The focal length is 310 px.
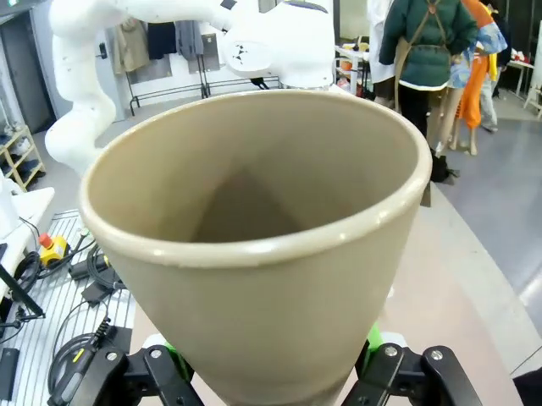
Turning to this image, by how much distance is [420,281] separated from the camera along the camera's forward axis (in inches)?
19.85

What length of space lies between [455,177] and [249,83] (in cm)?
262.4

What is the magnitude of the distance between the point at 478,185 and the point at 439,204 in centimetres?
50.5

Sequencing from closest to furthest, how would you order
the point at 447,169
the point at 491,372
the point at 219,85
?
the point at 491,372 → the point at 447,169 → the point at 219,85

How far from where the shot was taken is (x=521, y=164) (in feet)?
7.314

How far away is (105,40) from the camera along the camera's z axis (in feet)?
8.720

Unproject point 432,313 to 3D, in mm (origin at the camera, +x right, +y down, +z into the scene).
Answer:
(269, 165, 452)

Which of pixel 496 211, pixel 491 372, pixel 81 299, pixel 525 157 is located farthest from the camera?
pixel 525 157

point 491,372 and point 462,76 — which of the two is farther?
point 462,76

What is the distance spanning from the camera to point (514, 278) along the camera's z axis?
4.516ft

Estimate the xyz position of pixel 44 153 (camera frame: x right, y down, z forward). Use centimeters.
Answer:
(-282.7, -76.7, 304.4)

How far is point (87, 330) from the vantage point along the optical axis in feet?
1.997

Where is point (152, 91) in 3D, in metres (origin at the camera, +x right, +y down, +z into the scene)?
(-1.500, -1.555, 3.476)

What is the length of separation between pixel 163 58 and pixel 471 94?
3.303 metres

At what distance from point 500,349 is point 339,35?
3797mm

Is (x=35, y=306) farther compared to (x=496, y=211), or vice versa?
(x=496, y=211)

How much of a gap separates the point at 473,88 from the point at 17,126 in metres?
4.183

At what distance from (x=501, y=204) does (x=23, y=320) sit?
8.848ft

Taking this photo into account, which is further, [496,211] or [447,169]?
[447,169]

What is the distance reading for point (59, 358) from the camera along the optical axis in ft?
1.751

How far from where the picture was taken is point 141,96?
347.9cm

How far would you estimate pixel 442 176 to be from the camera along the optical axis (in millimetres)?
2075

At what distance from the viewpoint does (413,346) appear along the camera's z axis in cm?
41.3
